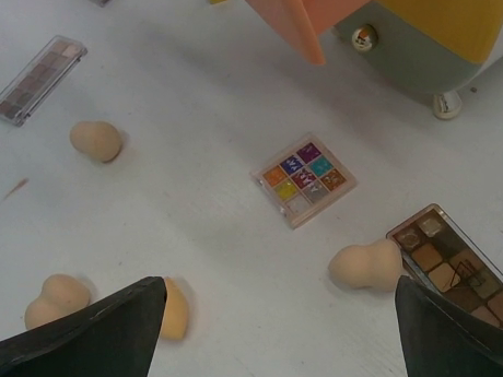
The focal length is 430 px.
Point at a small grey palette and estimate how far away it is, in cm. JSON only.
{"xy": [16, 103], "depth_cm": 51.4}
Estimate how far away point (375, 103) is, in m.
0.41
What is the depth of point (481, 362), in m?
0.08
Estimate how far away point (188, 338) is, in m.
0.35
